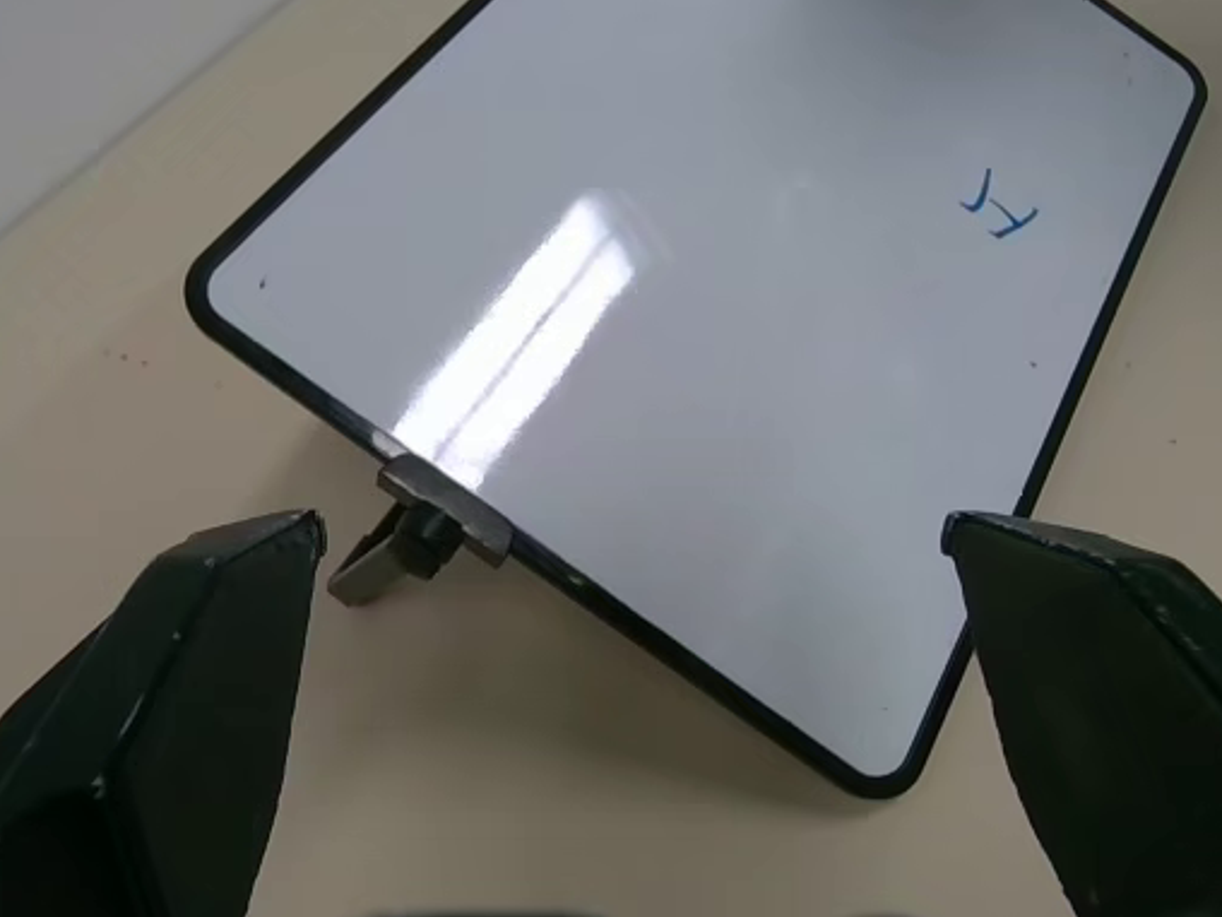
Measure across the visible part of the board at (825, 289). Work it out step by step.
Actual span ≈ 18.1 cm
Edge pixels: (448, 24), (1052, 449)
Span in the image = √((1052 − 448)² + (449 − 24)²) = 739 px
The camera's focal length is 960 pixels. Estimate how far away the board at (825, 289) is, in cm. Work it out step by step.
Depth = focal length × actual span / span in the image = 960 × 18.1 / 739 = 23.5 cm
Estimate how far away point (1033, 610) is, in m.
0.09
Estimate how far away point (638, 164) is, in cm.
23.1
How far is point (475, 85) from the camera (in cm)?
21.8
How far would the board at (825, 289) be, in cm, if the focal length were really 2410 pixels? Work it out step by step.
Depth = focal length × actual span / span in the image = 2410 × 18.1 / 739 = 59.0 cm
